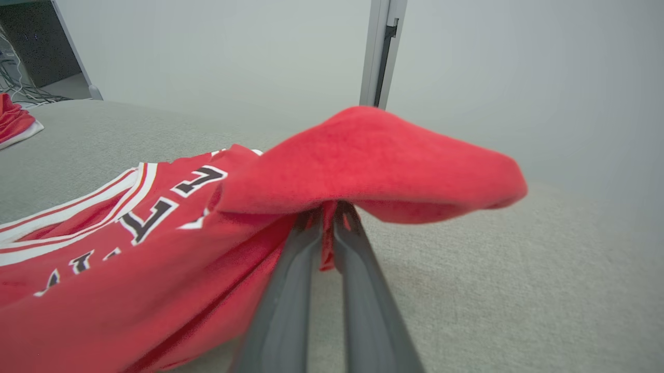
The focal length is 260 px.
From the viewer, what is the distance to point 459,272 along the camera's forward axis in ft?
0.65

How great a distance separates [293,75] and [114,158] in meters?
0.43

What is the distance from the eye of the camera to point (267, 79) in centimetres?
64.3

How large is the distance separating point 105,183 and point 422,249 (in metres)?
0.32

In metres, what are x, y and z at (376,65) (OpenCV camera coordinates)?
(0.099, -0.261, 0.553)

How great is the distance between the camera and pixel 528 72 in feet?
1.53

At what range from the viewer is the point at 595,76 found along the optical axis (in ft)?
1.42

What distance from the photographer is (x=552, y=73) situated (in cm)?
45.4

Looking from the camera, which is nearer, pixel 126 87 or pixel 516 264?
pixel 516 264

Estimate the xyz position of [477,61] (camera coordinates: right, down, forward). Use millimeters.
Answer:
(284, -238, 485)

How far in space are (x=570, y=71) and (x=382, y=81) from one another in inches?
13.76

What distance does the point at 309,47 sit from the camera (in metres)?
0.57

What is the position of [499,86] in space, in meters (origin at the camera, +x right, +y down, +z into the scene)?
(0.334, -0.194, 0.495)

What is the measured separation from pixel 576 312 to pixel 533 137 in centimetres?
46.9

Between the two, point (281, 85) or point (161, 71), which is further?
point (161, 71)

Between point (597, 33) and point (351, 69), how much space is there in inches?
17.30

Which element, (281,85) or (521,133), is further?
(281,85)

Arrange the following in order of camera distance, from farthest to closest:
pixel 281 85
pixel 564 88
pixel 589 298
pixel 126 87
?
pixel 126 87 → pixel 281 85 → pixel 564 88 → pixel 589 298

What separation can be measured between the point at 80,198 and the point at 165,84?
679 mm

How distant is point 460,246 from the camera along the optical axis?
0.22 meters

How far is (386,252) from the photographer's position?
208 mm

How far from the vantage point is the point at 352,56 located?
55.2 centimetres

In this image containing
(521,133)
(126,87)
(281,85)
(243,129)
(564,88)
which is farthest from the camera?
(126,87)
